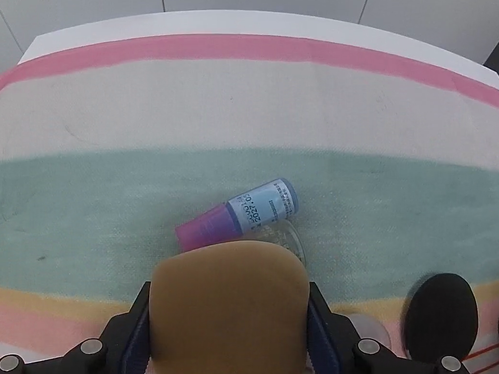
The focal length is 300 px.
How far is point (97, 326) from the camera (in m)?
0.12
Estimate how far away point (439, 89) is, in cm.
18.9
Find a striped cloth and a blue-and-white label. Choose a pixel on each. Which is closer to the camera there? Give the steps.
Striped cloth: pixel (418, 170), depth ≈ 15.8 cm
Blue-and-white label: pixel (268, 203), depth ≈ 12.8 cm
Compare the depths: 12.8 < 15.8
Closer to the camera: blue-and-white label
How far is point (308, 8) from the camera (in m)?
0.54
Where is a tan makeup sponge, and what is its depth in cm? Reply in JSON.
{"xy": [228, 307], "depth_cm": 9.4}
